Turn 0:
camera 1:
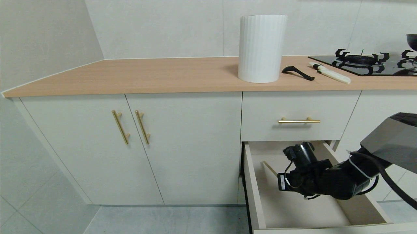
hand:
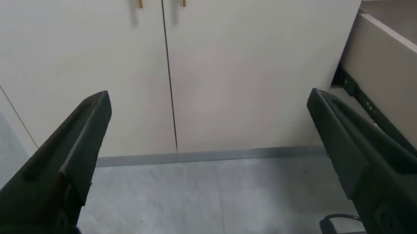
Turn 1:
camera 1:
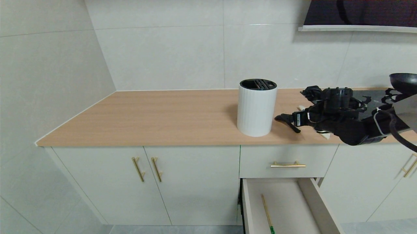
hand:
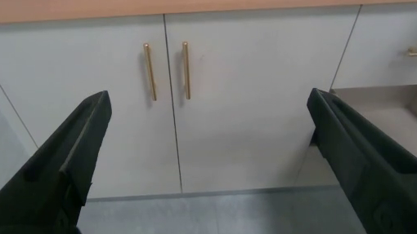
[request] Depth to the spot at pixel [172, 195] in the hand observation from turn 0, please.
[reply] 32.7 inches
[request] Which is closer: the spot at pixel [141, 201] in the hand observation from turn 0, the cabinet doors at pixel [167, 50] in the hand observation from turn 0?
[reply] The cabinet doors at pixel [167, 50] in the hand observation from turn 0
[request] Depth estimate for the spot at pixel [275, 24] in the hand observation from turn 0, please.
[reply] 22.5 inches
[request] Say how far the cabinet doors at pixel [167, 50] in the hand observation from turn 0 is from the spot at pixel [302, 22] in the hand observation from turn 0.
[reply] 11.5 inches
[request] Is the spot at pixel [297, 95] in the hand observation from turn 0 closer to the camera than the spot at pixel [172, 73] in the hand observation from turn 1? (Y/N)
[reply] N
